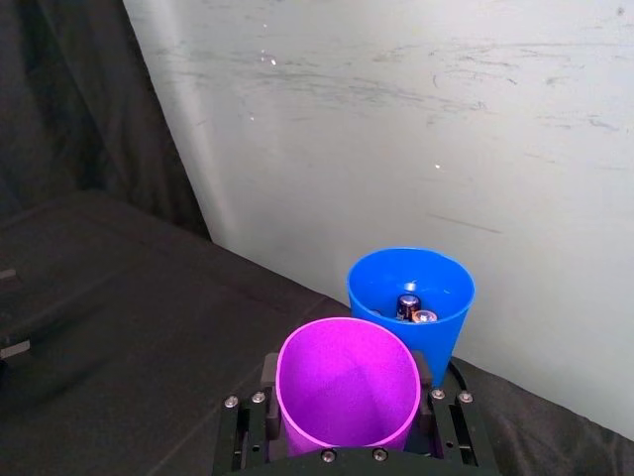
Question: Which one is more distant from the lens: the surface at (28, 310) or the surface at (462, 155)?
Answer: the surface at (462, 155)

Question: What distance separates the surface at (59, 76) from the camera in millimeters?
Answer: 709 mm

Question: What's the distance to the surface at (597, 54) from the camera position in millimeters?
Answer: 421 mm

Question: Is the surface at (79, 409) set back farther from the camera than the surface at (616, 68)? (yes/no)
Answer: no

Question: is the surface at (188, 318) closer than 900 mm to the camera
(yes/no)
Answer: yes

Question: The surface at (616, 68) is how far from the surface at (28, 310) in millimeters?
Answer: 736 mm

Question: What's the 3D distance the surface at (462, 155) to the surface at (59, 76) in millimeters?
Answer: 720 mm

